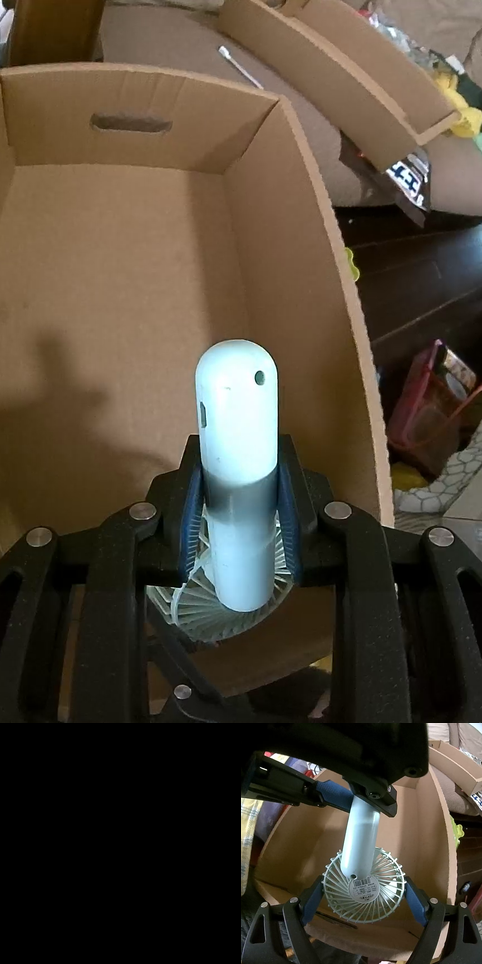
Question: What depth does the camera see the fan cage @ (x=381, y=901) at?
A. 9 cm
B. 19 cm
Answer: A

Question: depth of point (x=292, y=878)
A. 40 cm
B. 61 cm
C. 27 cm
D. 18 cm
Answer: D

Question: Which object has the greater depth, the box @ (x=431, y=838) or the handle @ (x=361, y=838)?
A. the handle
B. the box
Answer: B

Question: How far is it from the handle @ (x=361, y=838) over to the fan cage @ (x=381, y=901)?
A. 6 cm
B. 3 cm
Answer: A

